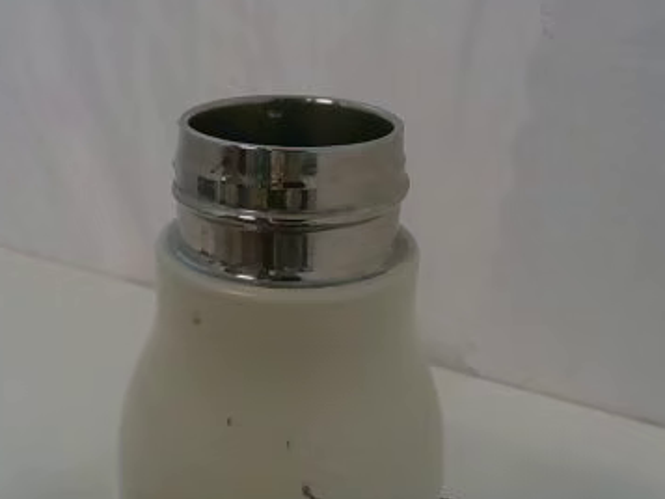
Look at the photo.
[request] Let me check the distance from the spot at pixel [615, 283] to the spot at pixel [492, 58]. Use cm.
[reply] I'd say 14 centimeters.
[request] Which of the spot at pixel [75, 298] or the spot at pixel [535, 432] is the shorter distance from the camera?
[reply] The spot at pixel [535, 432] is closer to the camera.
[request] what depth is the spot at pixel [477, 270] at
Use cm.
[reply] Maybe 44 centimeters.
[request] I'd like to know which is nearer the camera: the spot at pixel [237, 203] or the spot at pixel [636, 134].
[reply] The spot at pixel [237, 203] is closer to the camera.
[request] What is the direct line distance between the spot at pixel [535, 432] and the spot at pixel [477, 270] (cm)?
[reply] 10 centimeters or so.
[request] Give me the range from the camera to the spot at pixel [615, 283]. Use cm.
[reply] Estimated at 41 centimeters.
